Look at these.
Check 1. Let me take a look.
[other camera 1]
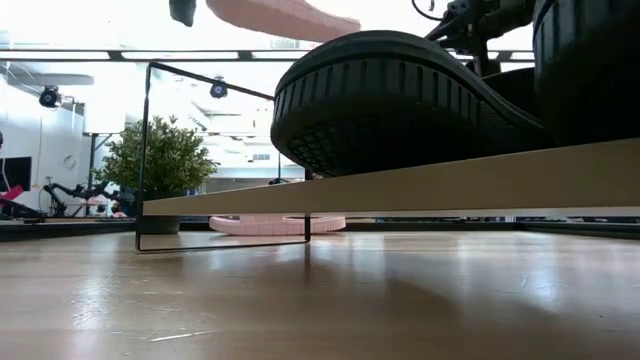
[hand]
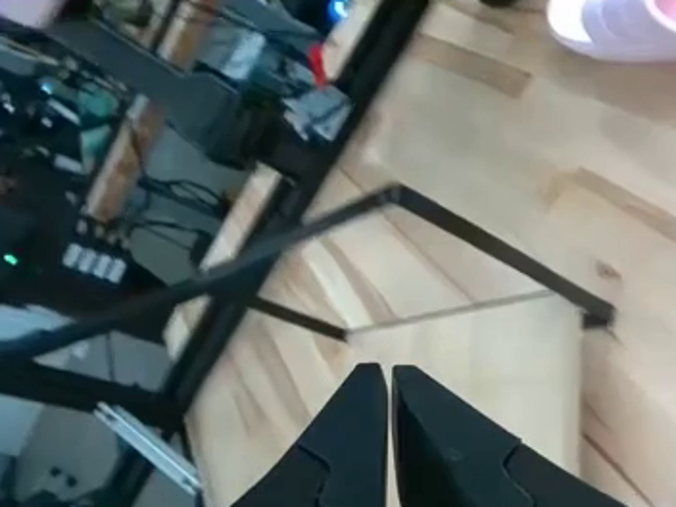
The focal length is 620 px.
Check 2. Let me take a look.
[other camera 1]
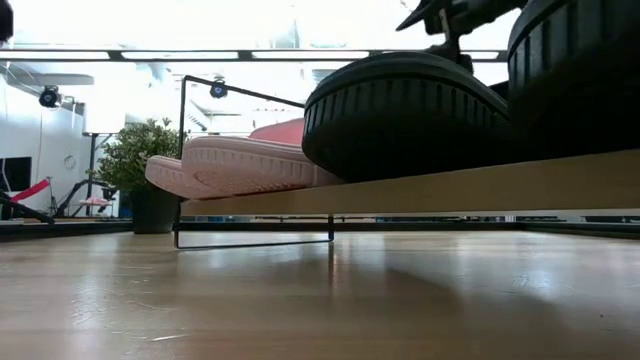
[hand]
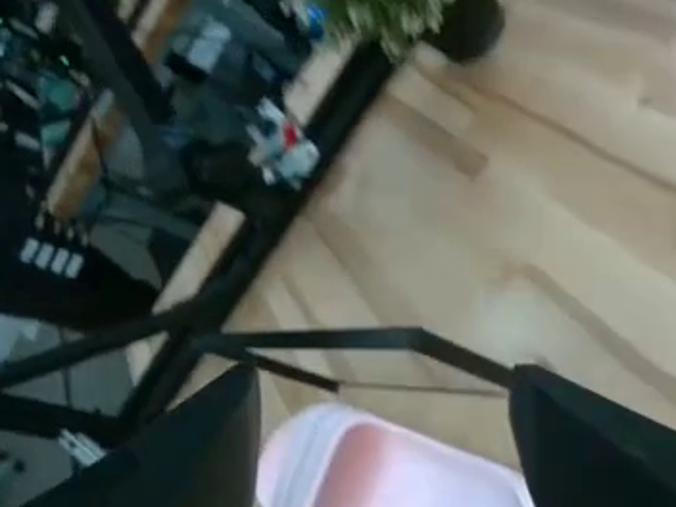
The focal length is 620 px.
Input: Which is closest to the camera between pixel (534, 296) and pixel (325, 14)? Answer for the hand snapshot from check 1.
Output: pixel (534, 296)
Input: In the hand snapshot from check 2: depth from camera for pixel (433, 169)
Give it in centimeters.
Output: 57.6
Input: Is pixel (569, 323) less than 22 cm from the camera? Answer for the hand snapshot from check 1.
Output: No
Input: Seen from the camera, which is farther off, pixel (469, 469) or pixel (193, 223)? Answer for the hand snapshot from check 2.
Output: pixel (193, 223)
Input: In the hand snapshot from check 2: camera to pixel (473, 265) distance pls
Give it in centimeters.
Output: 50.0
